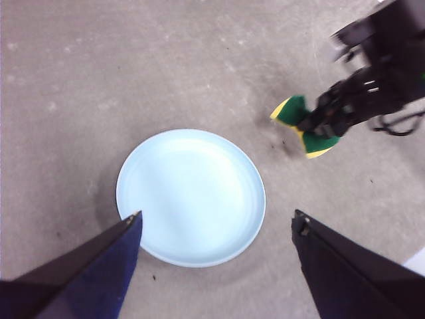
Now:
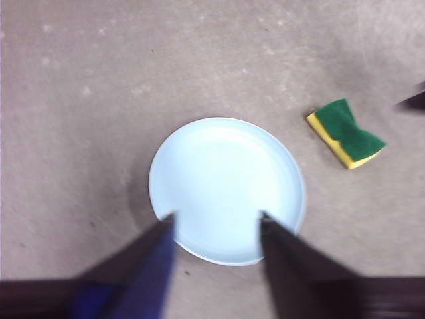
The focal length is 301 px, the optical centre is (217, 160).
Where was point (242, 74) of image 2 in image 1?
[206, 89]
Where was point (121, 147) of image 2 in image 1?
[87, 160]
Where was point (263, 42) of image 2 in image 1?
[225, 60]
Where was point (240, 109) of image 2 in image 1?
[204, 122]
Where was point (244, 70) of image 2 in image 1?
[207, 86]
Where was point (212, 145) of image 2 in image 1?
[178, 155]
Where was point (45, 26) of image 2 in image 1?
[10, 45]
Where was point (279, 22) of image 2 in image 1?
[240, 42]
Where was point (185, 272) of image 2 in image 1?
[152, 276]
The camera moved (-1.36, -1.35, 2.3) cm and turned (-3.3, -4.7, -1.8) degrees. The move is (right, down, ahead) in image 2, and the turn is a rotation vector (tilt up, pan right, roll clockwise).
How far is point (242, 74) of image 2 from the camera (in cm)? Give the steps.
Same point in image 1: (206, 89)
Lens distortion: small
Without the rotation = (206, 89) rotated by (3.3, 4.7, 1.8) degrees = (233, 70)
Parallax in x = 233 − 242 = -9 px, too small to triangulate
Estimated depth ≈ 51.9 cm
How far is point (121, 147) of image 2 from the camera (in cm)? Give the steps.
Same point in image 1: (87, 160)
Lens distortion: small
Without the rotation = (87, 160) rotated by (3.3, 4.7, 1.8) degrees = (115, 139)
Parallax in y = 139 − 147 = -8 px, too small to triangulate
Estimated depth ≈ 41.0 cm
